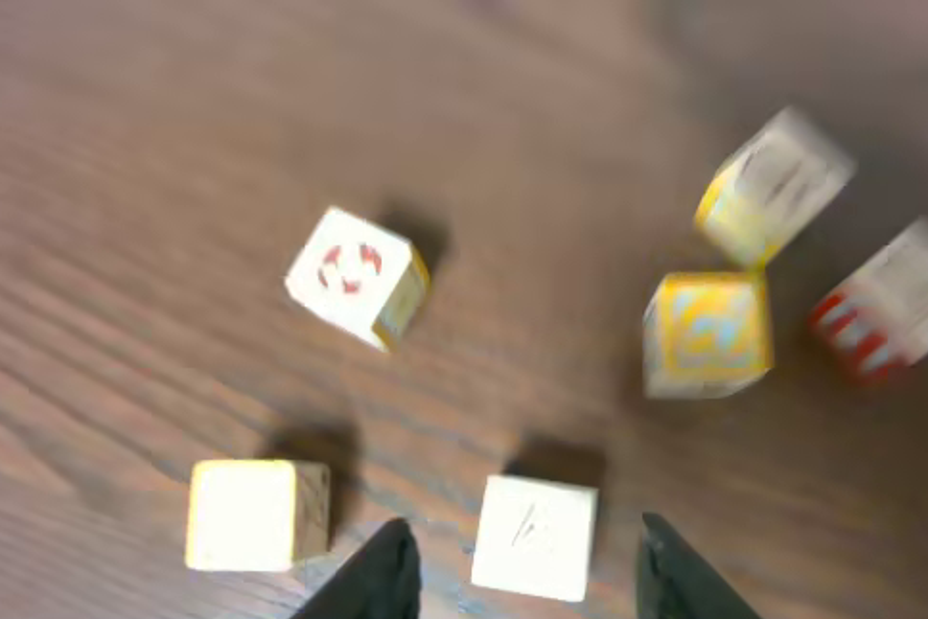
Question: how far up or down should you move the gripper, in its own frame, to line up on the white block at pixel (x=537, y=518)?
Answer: Down: 4.1 cm.

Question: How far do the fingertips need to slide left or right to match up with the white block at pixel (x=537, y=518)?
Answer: Right: 0.6 cm.

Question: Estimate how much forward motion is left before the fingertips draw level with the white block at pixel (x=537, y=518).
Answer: 6.1 cm.

